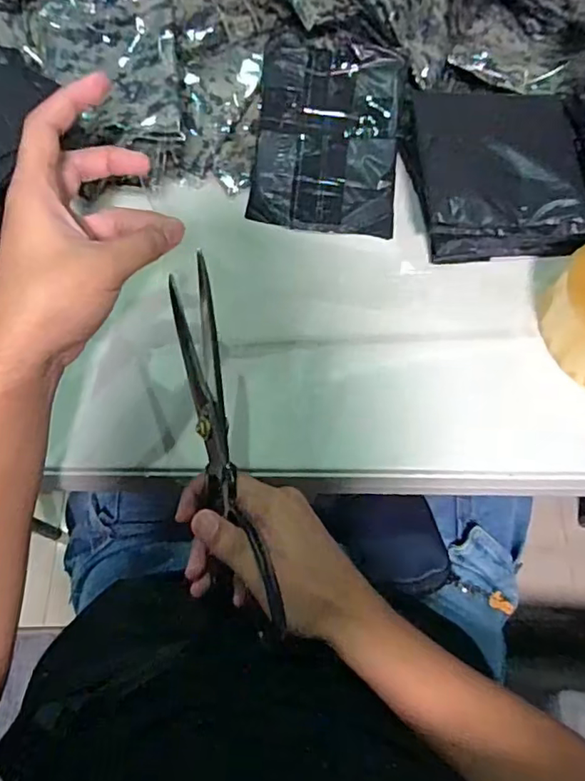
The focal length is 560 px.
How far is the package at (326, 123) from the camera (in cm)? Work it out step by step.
Edge pixels: (339, 45), (317, 231)
Real size ~ 17.1 cm
Apparent size = sqrt((339 - 317)**2 + (231 - 45)**2) = 187 px
Depth = focal length * real size / apparent size = 560 * 17.1 / 187 = 51.2 cm
